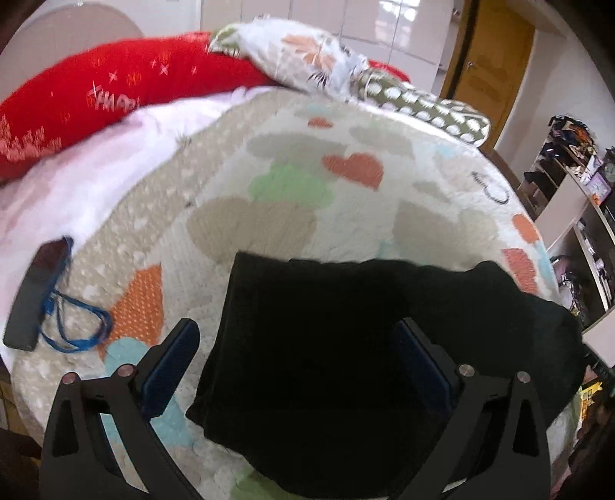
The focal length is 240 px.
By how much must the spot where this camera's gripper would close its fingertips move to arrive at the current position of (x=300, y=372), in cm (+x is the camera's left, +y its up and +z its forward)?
(-0.3, -3.9, 0.0)

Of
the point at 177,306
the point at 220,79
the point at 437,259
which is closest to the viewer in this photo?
the point at 177,306

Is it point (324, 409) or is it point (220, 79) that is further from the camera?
point (220, 79)

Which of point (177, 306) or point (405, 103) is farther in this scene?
point (405, 103)

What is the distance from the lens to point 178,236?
21.0 centimetres

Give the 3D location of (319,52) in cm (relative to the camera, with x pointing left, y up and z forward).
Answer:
(-6.8, 56.3, 49.3)

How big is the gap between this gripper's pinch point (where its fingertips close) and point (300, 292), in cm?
3.0

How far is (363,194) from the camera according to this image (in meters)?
0.28

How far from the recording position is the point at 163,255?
19.5 centimetres

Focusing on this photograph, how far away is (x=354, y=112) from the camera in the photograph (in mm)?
454

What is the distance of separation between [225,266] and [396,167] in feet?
0.96

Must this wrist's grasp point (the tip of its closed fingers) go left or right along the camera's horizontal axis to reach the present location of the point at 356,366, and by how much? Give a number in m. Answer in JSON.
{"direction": "right", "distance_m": 0.039}

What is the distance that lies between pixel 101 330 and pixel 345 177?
0.32 metres

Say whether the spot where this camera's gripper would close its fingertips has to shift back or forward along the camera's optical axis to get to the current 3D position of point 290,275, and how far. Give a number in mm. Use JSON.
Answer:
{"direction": "forward", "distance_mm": 34}

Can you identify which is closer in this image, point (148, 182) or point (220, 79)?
point (148, 182)

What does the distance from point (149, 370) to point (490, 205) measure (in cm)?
47.4

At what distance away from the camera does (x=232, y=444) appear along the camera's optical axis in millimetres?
101

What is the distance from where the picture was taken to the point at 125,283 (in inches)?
6.76

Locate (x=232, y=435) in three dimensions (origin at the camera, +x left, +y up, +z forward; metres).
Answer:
(0.037, -0.108, 0.105)

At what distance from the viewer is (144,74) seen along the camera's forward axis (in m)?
0.35

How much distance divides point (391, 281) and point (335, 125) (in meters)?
0.32

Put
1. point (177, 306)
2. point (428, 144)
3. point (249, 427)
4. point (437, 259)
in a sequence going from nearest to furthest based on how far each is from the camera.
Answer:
point (249, 427)
point (177, 306)
point (437, 259)
point (428, 144)

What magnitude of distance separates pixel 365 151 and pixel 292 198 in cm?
17.2

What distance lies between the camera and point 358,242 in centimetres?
22.7

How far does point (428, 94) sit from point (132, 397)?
0.85m

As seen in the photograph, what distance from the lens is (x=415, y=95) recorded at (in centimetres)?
48.5

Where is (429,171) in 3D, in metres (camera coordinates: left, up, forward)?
(-0.227, 0.135, 0.339)
